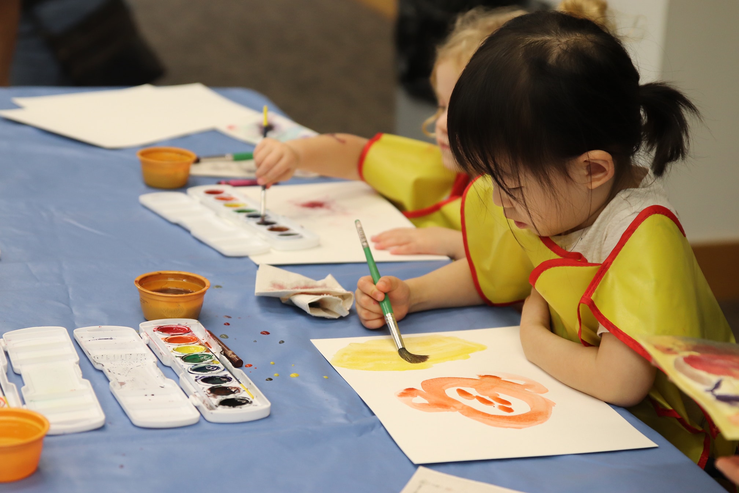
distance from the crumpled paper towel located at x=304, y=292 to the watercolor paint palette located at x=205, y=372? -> 0.187 metres.
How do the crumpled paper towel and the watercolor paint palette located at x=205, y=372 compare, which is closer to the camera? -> The watercolor paint palette.
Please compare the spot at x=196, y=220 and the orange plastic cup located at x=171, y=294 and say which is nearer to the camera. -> The orange plastic cup located at x=171, y=294.
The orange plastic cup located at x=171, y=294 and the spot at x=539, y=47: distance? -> 0.422 metres.
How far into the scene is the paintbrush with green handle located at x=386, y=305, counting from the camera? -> 1.113 metres.
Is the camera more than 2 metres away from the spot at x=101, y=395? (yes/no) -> No.
